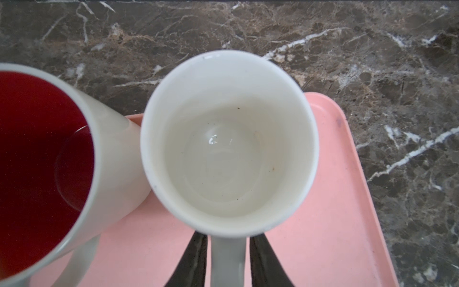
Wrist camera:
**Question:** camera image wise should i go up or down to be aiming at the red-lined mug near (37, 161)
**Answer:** Go up.

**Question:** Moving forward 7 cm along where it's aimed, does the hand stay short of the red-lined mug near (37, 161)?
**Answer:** No

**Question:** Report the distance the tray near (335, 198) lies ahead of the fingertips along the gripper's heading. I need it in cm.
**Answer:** Approximately 6 cm.

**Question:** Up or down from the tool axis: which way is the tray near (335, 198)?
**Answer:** It's down.

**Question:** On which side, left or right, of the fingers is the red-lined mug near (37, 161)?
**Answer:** The red-lined mug near (37, 161)? left.

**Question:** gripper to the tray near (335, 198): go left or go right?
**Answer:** Going by the photo, right.

